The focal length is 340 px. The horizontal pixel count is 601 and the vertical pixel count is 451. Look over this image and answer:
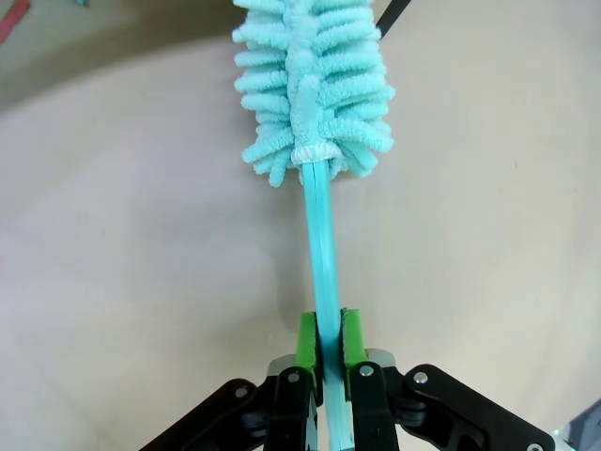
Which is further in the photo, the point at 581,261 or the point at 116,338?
the point at 581,261

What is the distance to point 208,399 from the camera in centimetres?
9.4

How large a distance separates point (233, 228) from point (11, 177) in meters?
0.174

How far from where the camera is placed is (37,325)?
0.612 ft

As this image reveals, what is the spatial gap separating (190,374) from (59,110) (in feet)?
0.664

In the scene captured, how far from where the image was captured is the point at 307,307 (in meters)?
0.212

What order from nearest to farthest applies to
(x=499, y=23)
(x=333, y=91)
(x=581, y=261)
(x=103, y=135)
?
1. (x=333, y=91)
2. (x=103, y=135)
3. (x=499, y=23)
4. (x=581, y=261)

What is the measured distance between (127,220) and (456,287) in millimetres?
227

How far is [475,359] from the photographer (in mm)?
233

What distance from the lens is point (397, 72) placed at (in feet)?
0.694

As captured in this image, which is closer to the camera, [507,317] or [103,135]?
[103,135]

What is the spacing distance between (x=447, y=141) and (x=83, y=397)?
1.065 feet

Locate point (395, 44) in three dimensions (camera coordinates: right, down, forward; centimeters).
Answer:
(6.4, -13.2, 21.0)

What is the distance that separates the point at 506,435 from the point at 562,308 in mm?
258

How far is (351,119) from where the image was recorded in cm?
12.9

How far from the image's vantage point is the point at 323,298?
0.431 feet

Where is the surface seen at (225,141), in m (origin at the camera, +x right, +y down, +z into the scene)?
(-0.048, -0.055, 0.199)

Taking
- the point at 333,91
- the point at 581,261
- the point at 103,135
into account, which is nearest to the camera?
the point at 333,91

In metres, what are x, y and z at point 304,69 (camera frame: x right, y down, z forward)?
(0.000, -0.063, 0.122)

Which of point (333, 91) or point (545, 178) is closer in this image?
point (333, 91)

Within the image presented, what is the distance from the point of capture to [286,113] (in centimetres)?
13.1

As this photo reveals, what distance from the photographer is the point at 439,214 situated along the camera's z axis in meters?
0.221

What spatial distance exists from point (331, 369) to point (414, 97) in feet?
0.597
